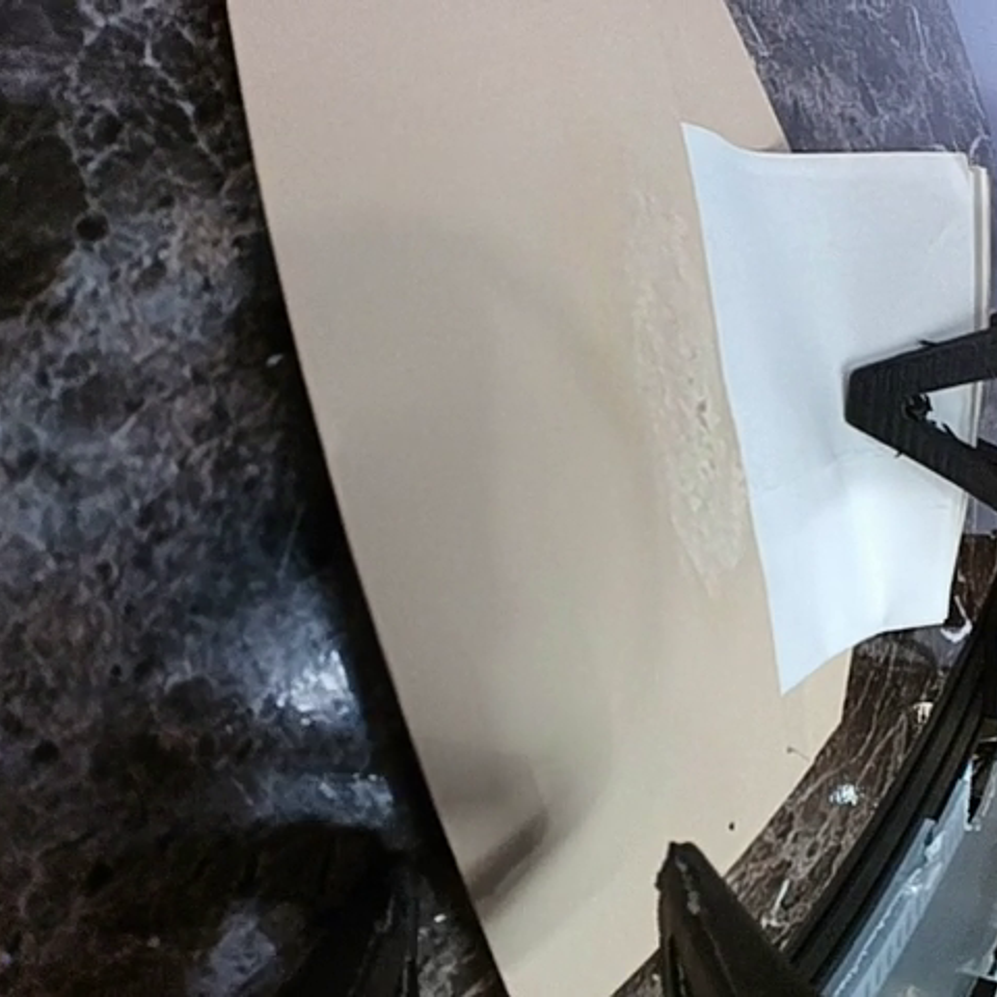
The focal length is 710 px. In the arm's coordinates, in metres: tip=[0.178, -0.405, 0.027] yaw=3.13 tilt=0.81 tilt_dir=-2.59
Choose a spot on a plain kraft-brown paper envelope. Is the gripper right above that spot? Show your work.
Plain kraft-brown paper envelope: pixel (474, 171)
Going straight down, the gripper lands at: (481, 846)
Offset right in the picture ≈ 0.001 m
Offset up in the picture ≈ 0.104 m
Picture right, in the arm's axes = (cos(yaw), sin(yaw)) = (cos(3.13), sin(3.13)) = (-1.000, 0.012)
Picture up, in the arm's axes = (-sin(yaw), cos(yaw)) = (-0.012, -1.000)
Move = offset right × picture right + offset up × picture up = 0.001 × (-1.000, 0.012) + 0.104 × (-0.012, -1.000) = (-0.002, -0.104) m
Goal = tip + move = (0.178, -0.405) + (-0.002, -0.104) = (0.176, -0.509) m
Distance to move = √((-0.002)² + (-0.104)²) = 0.104 m
Lined up (within 0.02 m)? 0.104 ≥ 0.02, so no
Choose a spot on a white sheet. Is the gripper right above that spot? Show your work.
White sheet: pixel (844, 258)
Going straight down, the gripper lands at: (481, 846)
Offset right in the picture ≈ 0.104 m
Offset up in the picture ≈ 0.111 m
Picture right, in the arm's axes = (cos(yaw), sin(yaw)) = (cos(3.13), sin(3.13)) = (-1.000, 0.012)
Picture up, in the arm's axes = (-sin(yaw), cos(yaw)) = (-0.012, -1.000)
Move = offset right × picture right + offset up × picture up = 0.104 × (-1.000, 0.012) + 0.111 × (-0.012, -1.000) = (-0.105, -0.110) m
Goal = tip + move = (0.178, -0.405) + (-0.105, -0.110) = (0.073, -0.515) m
Distance to move = √((-0.105)² + (-0.110)²) = 0.152 m
Lined up (within 0.02 m)? 0.152 ≥ 0.02, so no
